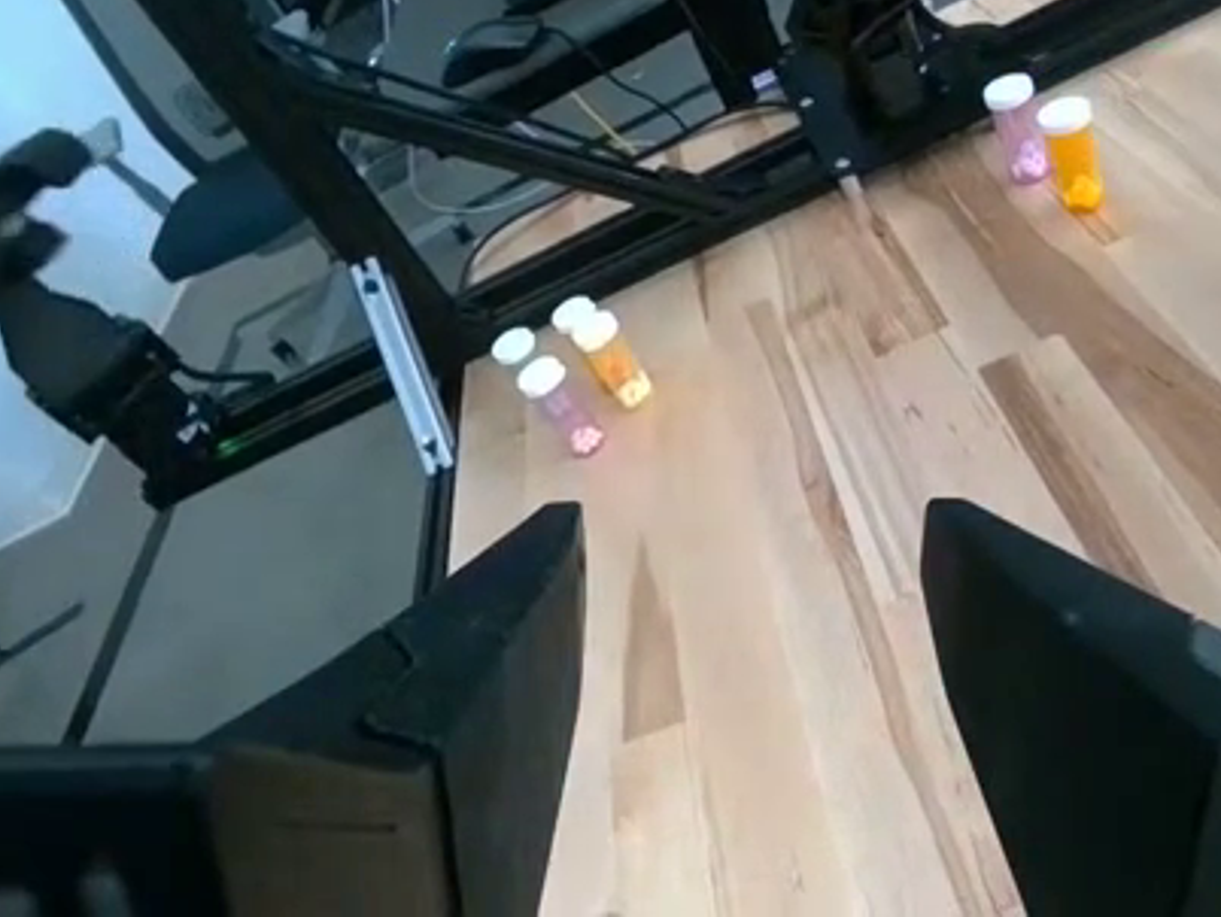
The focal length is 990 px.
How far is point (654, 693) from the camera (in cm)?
44.5
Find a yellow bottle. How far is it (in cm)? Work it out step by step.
Location: (1064, 116)
Endpoints: (1063, 98), (1080, 212)
Size in the image = √((1080 − 1063)² + (212 − 98)²) = 115 px
Real size ≈ 6.5 cm
Depth = focal length × real size / size in the image = 990 × 6.5 / 115 = 56.0 cm
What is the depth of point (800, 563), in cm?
46.3
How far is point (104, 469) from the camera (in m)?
3.045
